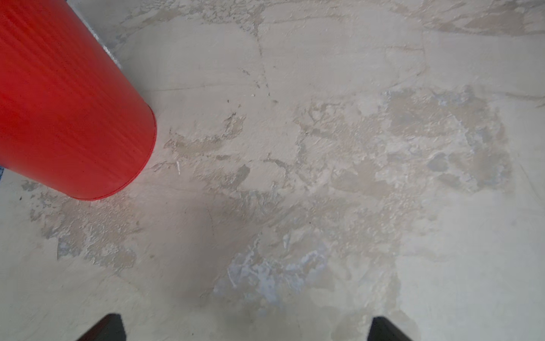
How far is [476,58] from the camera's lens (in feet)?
0.716

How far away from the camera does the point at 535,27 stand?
22.4cm

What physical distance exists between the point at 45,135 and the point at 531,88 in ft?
1.065

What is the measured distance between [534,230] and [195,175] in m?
0.223

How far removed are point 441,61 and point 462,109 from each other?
4.4cm

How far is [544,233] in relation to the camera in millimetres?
164

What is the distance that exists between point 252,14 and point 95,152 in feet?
0.651

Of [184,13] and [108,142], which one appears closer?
[108,142]

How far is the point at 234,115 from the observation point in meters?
0.221

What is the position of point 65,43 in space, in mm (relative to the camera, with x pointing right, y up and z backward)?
(-115, 66, -134)

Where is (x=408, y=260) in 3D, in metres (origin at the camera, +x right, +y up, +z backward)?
(0.083, -0.053, -0.164)

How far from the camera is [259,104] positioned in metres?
0.223

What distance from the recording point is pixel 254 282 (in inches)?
6.51

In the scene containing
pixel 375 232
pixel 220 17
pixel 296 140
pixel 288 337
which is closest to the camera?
pixel 288 337

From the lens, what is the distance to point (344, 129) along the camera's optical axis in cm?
20.5

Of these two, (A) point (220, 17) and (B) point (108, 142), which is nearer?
(B) point (108, 142)

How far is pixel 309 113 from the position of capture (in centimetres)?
21.4

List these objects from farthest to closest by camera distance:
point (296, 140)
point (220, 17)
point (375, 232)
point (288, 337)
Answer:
point (220, 17) → point (296, 140) → point (375, 232) → point (288, 337)

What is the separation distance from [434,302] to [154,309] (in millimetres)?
175

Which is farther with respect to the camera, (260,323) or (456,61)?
(456,61)

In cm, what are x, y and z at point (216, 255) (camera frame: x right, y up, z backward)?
(-4.0, -5.6, -17.4)

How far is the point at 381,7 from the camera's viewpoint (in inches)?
9.92

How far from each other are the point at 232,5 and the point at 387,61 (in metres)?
0.168
